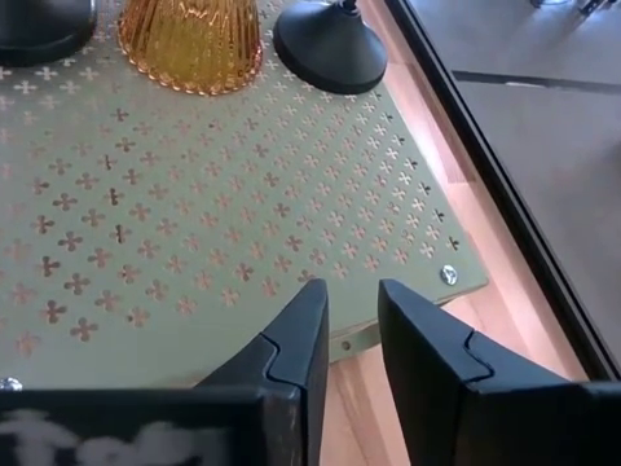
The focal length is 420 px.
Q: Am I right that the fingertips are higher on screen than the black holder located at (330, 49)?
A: Nope.
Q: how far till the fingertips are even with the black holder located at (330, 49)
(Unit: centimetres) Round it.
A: Approximately 15 centimetres.
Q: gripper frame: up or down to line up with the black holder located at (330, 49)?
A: Up.
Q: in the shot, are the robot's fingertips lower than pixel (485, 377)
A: Nope.
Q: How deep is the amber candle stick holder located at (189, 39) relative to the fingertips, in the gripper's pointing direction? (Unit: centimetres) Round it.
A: Approximately 11 centimetres.
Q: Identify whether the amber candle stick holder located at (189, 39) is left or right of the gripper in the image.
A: Left.
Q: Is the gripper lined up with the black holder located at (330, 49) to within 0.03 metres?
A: Nope.
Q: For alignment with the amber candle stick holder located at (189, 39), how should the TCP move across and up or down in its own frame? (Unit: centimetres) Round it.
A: Left 7 centimetres; up 7 centimetres.
